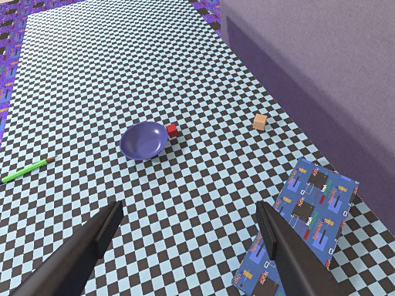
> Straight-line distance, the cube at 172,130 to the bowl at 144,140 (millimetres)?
69
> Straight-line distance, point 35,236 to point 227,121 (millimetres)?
431
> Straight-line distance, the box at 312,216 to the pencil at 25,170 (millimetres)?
556
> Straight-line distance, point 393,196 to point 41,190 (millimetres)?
864
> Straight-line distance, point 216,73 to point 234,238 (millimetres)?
438
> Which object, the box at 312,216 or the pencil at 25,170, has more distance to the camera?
pencil
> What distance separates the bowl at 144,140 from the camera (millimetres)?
517
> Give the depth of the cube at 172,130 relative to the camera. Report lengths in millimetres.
504
